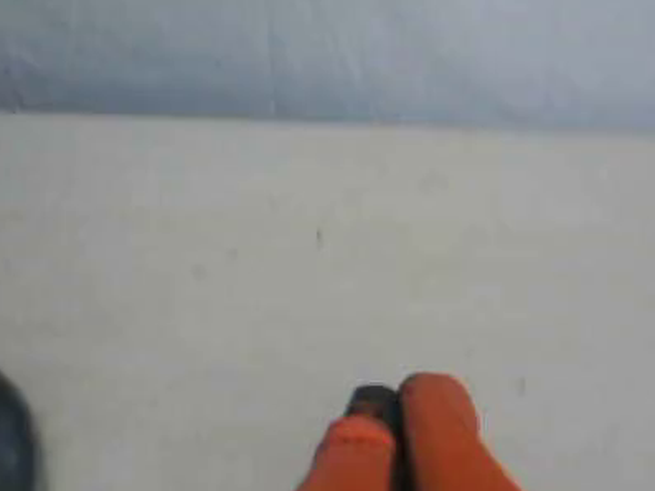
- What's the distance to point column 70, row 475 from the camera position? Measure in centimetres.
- 36.9 centimetres.
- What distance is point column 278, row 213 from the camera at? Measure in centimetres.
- 55.9 centimetres.
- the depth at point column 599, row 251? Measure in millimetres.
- 514 millimetres.
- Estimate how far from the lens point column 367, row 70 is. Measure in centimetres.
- 67.2 centimetres.
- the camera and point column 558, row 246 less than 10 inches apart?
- No.
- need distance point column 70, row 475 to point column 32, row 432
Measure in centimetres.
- 2.5 centimetres.
